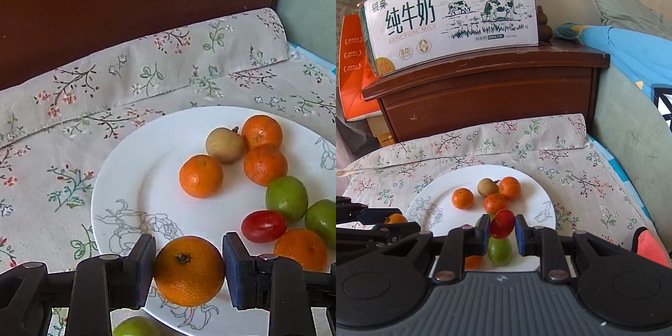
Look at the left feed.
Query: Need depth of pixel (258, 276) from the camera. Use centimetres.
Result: 11
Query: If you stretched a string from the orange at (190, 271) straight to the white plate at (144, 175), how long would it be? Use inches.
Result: 5
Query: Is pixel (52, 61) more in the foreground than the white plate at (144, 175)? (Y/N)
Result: N
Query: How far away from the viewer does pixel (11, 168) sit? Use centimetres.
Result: 27
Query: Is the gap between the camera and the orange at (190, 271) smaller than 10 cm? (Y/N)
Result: N
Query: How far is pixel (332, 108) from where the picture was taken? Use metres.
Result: 0.34
